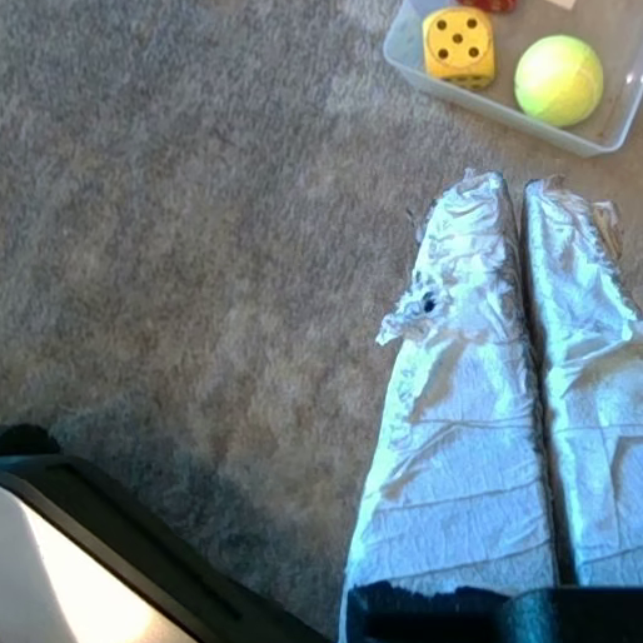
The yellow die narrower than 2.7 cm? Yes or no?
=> No
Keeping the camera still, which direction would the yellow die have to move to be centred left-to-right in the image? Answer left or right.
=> left
